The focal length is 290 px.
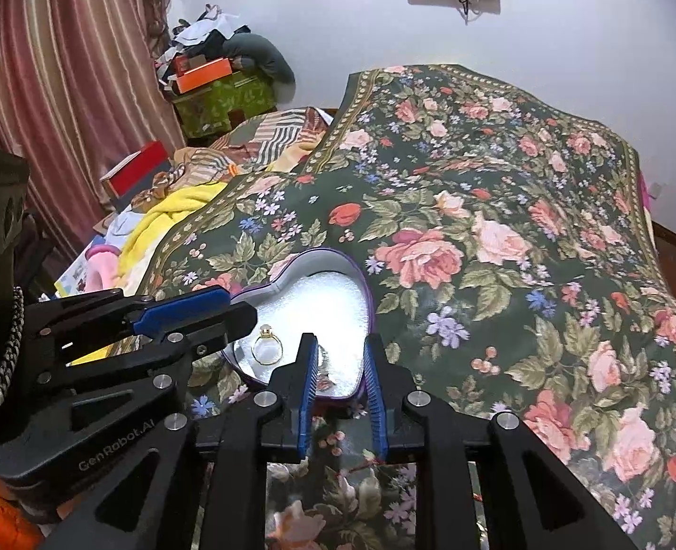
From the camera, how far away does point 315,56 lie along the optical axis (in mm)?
1244

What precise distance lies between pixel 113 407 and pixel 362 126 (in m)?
0.531

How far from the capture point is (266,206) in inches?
11.40

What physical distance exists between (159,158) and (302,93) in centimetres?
94.8

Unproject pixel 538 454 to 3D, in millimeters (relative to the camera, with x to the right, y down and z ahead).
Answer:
(50, 45, 49)

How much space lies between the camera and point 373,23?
3.278ft

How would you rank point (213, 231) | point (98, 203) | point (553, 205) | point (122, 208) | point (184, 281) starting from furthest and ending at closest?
1. point (98, 203)
2. point (122, 208)
3. point (553, 205)
4. point (213, 231)
5. point (184, 281)

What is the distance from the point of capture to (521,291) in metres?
0.174

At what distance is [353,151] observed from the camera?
1.508ft

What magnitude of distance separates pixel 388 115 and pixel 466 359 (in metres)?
0.490

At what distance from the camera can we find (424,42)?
0.987 meters

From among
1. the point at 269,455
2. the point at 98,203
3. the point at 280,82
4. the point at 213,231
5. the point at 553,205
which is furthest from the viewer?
the point at 280,82

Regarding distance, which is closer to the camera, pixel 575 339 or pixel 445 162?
pixel 575 339

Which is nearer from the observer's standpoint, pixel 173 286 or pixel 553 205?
pixel 173 286

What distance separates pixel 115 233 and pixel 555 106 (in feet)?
5.782

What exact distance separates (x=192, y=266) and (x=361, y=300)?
0.167 meters

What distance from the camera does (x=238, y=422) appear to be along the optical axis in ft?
0.220

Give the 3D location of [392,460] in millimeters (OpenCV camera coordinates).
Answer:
(15, 49, 65)

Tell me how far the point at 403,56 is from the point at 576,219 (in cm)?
120.7

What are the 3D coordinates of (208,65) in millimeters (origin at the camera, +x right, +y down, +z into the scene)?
(-624, -1012, 1039)

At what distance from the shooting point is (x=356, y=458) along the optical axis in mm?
143

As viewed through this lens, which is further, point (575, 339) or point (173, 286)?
point (173, 286)

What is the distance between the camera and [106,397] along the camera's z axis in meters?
0.065
